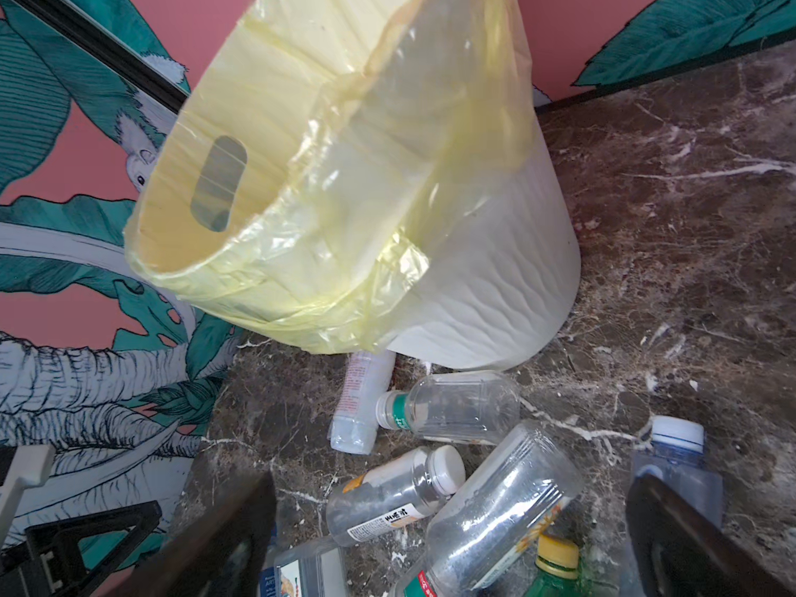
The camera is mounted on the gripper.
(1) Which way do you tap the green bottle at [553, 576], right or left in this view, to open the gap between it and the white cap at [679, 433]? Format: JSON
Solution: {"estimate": "left"}
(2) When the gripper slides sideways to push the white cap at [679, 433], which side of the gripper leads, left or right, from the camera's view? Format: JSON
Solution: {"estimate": "right"}
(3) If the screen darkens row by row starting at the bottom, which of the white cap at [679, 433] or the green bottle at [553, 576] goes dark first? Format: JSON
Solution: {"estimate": "the green bottle"}
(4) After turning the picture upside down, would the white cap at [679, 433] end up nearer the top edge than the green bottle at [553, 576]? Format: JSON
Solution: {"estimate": "no"}
